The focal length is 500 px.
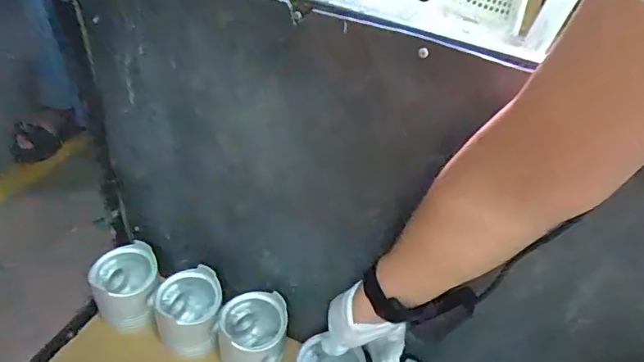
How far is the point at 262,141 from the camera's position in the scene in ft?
1.697

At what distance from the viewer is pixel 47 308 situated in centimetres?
103.7

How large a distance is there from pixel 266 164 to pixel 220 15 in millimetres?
163

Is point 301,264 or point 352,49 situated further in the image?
point 301,264

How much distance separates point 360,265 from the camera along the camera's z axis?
0.577 m

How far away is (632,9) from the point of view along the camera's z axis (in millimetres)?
233

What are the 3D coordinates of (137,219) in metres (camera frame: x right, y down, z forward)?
(-0.253, 0.052, 0.679)

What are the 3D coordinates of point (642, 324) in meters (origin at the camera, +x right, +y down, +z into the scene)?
(0.292, 0.131, 0.451)

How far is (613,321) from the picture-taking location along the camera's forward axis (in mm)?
466

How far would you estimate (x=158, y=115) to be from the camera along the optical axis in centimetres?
53.8

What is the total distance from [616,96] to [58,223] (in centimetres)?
110.0

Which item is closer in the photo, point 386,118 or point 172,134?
point 386,118

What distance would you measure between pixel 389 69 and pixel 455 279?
18.3 cm

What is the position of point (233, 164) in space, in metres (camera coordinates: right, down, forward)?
(-0.100, -0.019, 0.556)

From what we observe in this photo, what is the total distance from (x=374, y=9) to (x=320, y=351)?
863 millimetres

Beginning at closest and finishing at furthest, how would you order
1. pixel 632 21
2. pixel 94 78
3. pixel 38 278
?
pixel 632 21
pixel 94 78
pixel 38 278

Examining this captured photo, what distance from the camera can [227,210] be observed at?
0.603 m

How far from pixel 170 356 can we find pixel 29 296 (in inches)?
21.64

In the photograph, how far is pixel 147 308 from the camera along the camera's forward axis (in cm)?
66.2

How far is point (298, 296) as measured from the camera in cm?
63.9

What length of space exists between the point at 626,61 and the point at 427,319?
306 millimetres

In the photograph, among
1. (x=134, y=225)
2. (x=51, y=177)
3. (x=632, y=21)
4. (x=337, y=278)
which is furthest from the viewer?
(x=51, y=177)
